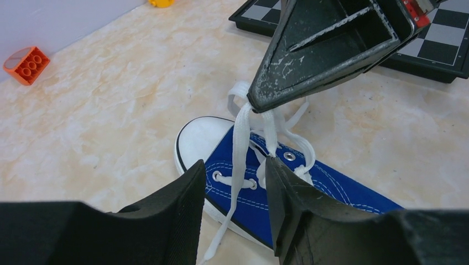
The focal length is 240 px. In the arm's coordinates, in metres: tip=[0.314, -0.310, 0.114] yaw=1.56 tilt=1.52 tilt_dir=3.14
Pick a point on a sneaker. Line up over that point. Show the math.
Sneaker: pixel (217, 140)
Where the gripper would land: (238, 163)
Offset right in the picture ≈ -0.029 m
Offset up in the picture ≈ 0.057 m
Picture right, in the arm's axes = (cos(yaw), sin(yaw)) = (cos(1.56), sin(1.56)) = (0.011, 1.000)
Picture up, in the arm's axes = (-sin(yaw), cos(yaw)) = (-1.000, 0.011)
Move = offset right × picture right + offset up × picture up = -0.029 × (0.011, 1.000) + 0.057 × (-1.000, 0.011) = (-0.057, -0.028) m
Target = tip + move = (0.314, -0.310) + (-0.057, -0.028) = (0.257, -0.338) m
Length of the move = √((-0.057)² + (-0.028)²) = 0.064 m
Lined up before the move (within 0.02 m)? 0.064 ≥ 0.02, so no
